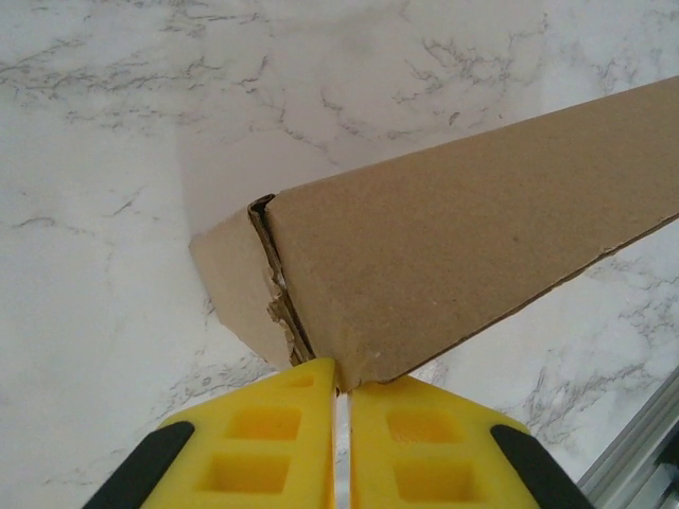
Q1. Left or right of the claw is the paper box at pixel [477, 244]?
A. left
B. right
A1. B

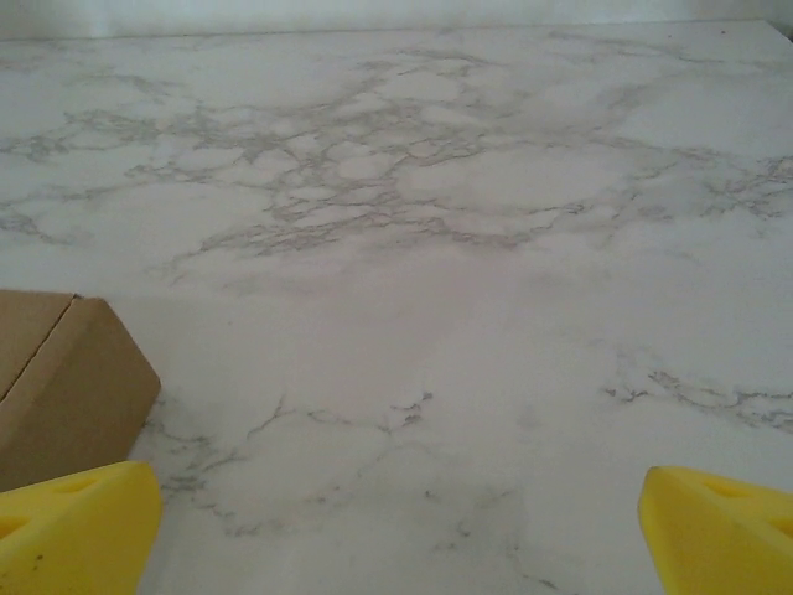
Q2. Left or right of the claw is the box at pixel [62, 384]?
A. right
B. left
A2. B

